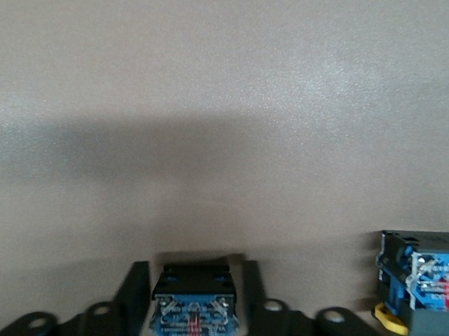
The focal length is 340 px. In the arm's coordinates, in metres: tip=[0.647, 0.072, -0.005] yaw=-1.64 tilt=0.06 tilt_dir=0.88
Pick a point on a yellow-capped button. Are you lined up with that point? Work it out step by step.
Yellow-capped button: at (437, 289)
Where the gripper would land: (195, 278)
Error right in the picture ≈ 0.099 m
Error up in the picture ≈ 0.009 m (measured in the arm's xy plane; from this camera angle, the point appears below the landing spot)
Picture right, in the arm's axes = (cos(yaw), sin(yaw)) = (cos(-1.64), sin(-1.64)) = (-0.069, -0.998)
Picture up, in the arm's axes = (-sin(yaw), cos(yaw)) = (0.998, -0.069)
Move = error right * picture right + error up * picture up = 0.099 * (-0.069, -0.998) + 0.009 * (0.998, -0.069) = (0.002, -0.099) m
Goal = tip + move = (0.647, 0.072) + (0.002, -0.099) = (0.649, -0.027) m
Distance to move = sqrt(0.002^2 + (-0.099)^2) = 0.099 m
Lined up (within 0.02 m)? 0.099 >= 0.02, so no
